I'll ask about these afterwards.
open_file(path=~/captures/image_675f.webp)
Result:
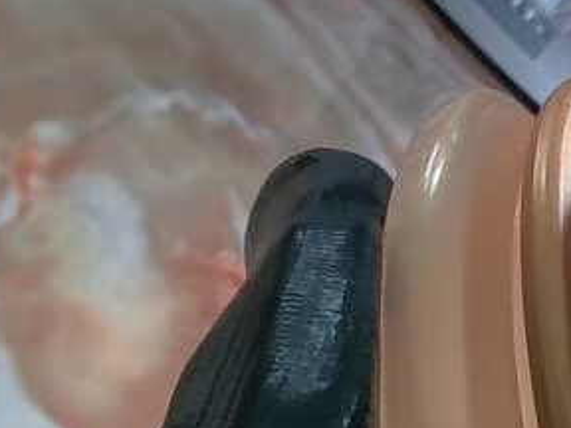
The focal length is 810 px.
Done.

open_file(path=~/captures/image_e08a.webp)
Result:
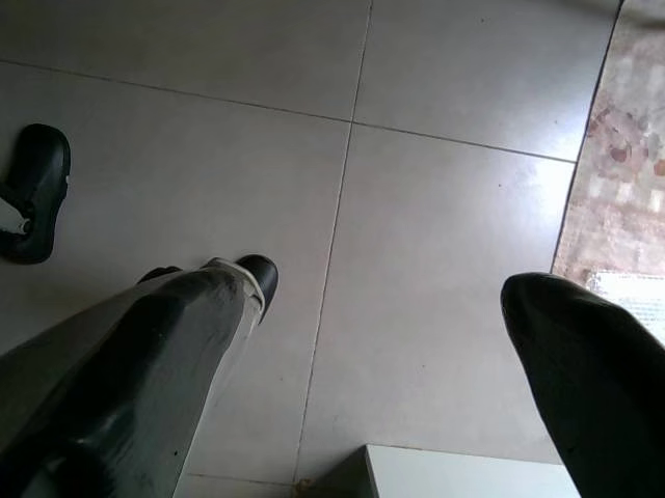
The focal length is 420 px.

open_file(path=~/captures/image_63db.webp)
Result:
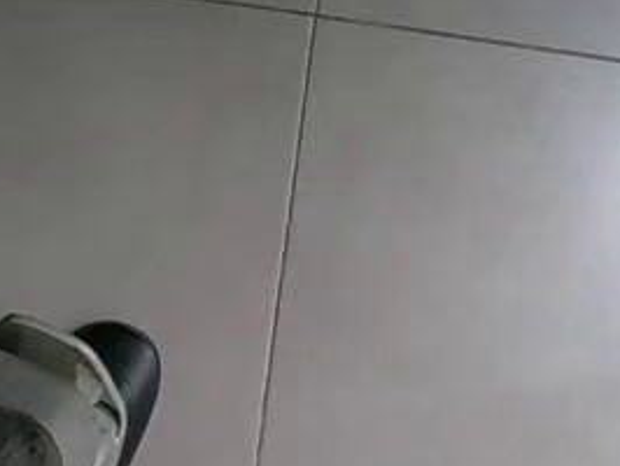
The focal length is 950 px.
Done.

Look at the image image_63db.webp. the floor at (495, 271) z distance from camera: 66.4 cm
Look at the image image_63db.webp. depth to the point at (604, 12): 66.9 cm
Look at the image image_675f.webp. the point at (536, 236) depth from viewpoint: 7.5 cm
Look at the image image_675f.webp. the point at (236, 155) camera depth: 33.9 cm
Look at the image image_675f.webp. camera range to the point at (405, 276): 7.7 cm
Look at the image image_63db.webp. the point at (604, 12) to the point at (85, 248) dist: 38.6 cm
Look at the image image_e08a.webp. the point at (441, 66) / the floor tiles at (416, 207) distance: 21.3 cm
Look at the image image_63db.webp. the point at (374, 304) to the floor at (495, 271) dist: 8.7 cm
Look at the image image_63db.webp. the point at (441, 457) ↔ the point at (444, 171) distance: 20.1 cm
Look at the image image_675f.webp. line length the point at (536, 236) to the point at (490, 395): 1.7 cm
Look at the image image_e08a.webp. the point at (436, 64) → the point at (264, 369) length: 54.2 cm
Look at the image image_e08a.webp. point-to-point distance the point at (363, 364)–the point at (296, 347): 11.1 cm
